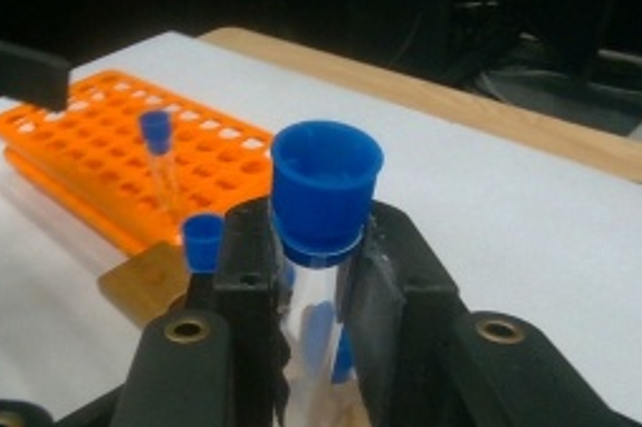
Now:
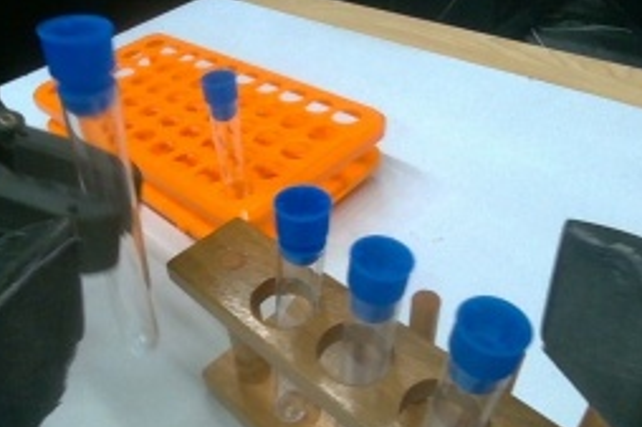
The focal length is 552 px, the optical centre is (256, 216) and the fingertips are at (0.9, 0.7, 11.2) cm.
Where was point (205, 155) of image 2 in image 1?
[148, 184]
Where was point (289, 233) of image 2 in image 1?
[194, 254]
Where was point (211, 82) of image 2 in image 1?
[147, 120]
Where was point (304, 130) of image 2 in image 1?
[239, 163]
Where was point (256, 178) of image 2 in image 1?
[193, 206]
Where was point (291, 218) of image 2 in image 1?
[195, 241]
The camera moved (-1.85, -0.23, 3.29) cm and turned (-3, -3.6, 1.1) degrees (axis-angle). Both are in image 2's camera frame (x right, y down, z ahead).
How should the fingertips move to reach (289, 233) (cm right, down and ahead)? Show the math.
Same point in image 1: (194, 254)
Lens distortion: small
Without the rotation = (194, 254) rotated by (3, 3.6, -1.1) degrees = (229, 226)
Parallax in x = 229 − 289 = -60 px
Pixels from centre = 229 − 256 = -27 px
Depth = (focal length × move right − pixels from centre × move ahead) ÷ parallax = (552 × (-1.85) − (-27) × 3.29) ÷ (-60) = (-1021.2 − (-88.83)) ÷ (-60) = -932.37 ÷ (-60) = 15.5 cm
Right of the camera = (x − centre x) × depth ÷ focal length = (289 − 256) × 15.5 ÷ 552 = 0.9 cm
Down from the camera = (y − centre y) × depth ÷ focal length = (233 − 216) × 15.5 ÷ 552 = 0.5 cm
From the fingertips = (right, down, depth) − fingertips = (0.9, 0.5, 15.5) − (0.9, 0.7, 11.2) = (0.0, -0.2, 4.3) cm
Between the fingers? no
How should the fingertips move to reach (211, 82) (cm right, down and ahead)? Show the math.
Same point in image 1: (147, 120)
Lens distortion: small
Without the rotation = (147, 120) rotated by (3, 3.6, -1.1) degrees = (180, 93)
Parallax in x = 180 − 211 = -31 px
Pixels from centre = 180 − 256 = -76 px
Depth = (focal length × move right − pixels from centre × move ahead) ÷ parallax = (552 × (-1.85) − (-76) × 3.29) ÷ (-31) = (-1021.2 − (-250.04)) ÷ (-31) = -771.16 ÷ (-31) = 24.9 cm
Right of the camera = (x − centre x) × depth ÷ focal length = (211 − 256) × 24.9 ÷ 552 = -2.0 cm
Down from the camera = (y − centre y) × depth ÷ focal length = (82 − 216) × 24.9 ÷ 552 = -6.0 cm
From the fingertips = (right, down, depth) − fingertips = (-2.0, -6.0, 24.9) − (0.9, 0.7, 11.2) = (-2.9, -6.7, 13.7) cm
Between the fingers? no
